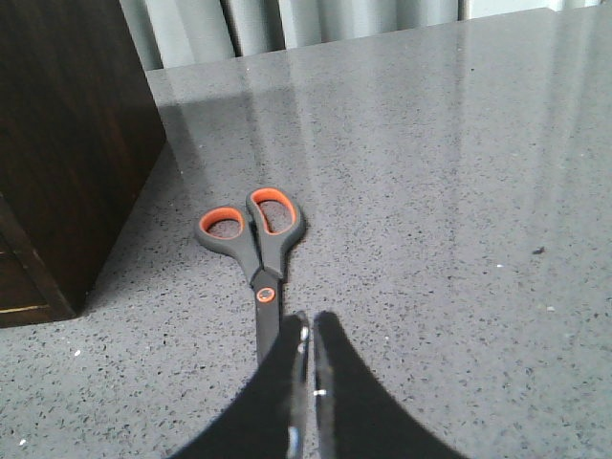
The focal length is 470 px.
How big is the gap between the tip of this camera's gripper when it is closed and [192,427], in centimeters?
14.0

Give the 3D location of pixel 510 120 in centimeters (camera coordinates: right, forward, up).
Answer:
(18.2, 42.9, 9.0)

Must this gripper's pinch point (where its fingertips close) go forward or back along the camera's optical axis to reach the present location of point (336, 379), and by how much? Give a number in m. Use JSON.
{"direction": "back", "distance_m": 0.036}

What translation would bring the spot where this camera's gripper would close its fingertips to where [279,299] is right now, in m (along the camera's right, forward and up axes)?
(-0.019, 0.163, -0.016)

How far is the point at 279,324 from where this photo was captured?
26.6 cm

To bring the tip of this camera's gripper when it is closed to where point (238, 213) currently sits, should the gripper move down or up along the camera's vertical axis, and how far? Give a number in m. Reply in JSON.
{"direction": "up", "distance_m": 0.036}

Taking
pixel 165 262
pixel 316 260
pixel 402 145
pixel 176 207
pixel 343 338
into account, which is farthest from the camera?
pixel 402 145

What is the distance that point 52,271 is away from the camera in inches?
10.85

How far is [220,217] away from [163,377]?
0.137 meters

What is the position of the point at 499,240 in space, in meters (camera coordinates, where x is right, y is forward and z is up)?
(0.122, 0.301, -0.013)

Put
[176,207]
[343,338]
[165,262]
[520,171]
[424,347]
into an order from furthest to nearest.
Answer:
1. [176,207]
2. [520,171]
3. [165,262]
4. [424,347]
5. [343,338]

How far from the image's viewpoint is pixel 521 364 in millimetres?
228

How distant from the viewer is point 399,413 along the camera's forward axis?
71 millimetres

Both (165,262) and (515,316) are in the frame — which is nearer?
(515,316)

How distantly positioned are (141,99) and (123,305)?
0.221 m

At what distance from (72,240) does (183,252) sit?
7.2 cm

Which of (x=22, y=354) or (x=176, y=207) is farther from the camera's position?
(x=176, y=207)

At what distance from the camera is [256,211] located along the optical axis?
0.349m

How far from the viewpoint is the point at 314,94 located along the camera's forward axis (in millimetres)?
556

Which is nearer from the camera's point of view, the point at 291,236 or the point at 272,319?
the point at 272,319

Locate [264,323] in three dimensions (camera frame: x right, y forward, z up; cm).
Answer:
(-2.6, 26.4, -5.9)

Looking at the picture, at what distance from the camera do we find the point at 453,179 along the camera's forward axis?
366 mm

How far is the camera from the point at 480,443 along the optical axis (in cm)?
20.0

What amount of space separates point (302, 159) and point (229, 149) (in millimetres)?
83

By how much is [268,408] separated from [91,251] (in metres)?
0.286

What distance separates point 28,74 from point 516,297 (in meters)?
0.303

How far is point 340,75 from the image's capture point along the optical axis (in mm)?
593
